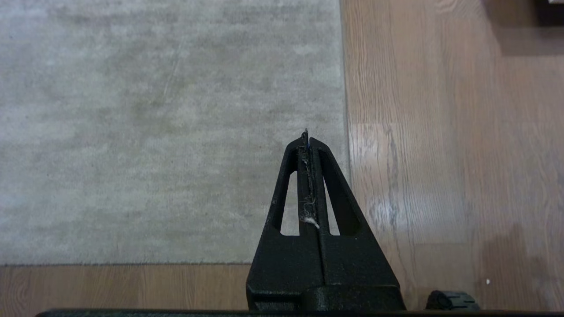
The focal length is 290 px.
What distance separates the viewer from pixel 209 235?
2.190 feet

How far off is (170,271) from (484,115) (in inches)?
33.84

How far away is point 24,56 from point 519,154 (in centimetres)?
130.7

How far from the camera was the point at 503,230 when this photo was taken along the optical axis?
2.175 ft

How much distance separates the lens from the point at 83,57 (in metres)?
0.761

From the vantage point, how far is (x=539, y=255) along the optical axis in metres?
0.651

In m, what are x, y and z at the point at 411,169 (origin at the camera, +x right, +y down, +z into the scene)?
(0.314, 0.011, 0.696)

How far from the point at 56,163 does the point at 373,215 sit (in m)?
0.790

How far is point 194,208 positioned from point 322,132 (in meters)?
0.360

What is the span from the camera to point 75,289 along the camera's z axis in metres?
0.670

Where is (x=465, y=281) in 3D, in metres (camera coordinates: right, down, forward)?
(0.414, 0.262, 0.644)

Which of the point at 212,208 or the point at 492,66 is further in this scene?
the point at 492,66

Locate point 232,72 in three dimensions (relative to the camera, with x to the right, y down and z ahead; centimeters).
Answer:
(-13.0, -24.2, 74.9)

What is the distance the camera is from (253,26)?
0.775 m

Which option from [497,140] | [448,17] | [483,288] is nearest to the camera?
[483,288]

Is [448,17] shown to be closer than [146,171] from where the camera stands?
No

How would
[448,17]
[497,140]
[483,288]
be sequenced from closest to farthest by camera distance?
[483,288]
[497,140]
[448,17]

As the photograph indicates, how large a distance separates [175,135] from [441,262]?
70.4 cm

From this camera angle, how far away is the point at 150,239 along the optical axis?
67.2 cm

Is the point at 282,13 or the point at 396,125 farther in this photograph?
the point at 282,13

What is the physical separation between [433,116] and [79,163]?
89.7 cm

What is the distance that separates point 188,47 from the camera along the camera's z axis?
765mm

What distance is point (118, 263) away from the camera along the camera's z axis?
0.669m
